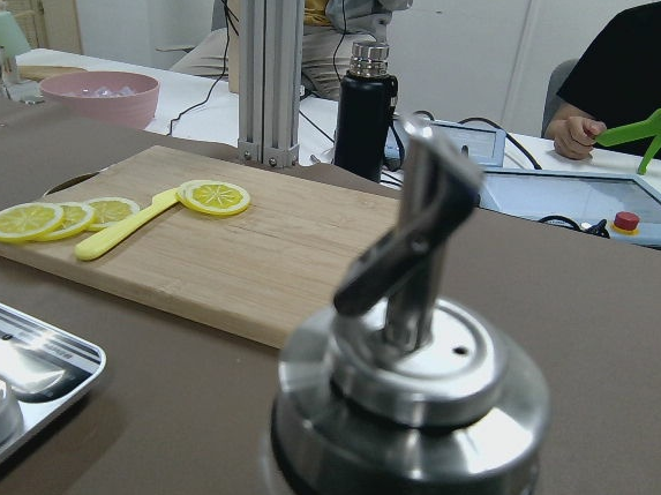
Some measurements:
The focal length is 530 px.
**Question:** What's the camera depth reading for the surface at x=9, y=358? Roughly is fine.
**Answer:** 293 mm

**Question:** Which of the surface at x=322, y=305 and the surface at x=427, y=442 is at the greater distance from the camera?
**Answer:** the surface at x=322, y=305

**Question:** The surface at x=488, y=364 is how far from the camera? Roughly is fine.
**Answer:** 94 mm

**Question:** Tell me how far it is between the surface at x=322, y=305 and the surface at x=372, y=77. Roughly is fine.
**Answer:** 424 mm

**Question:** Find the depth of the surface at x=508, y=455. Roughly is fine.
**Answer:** 87 mm

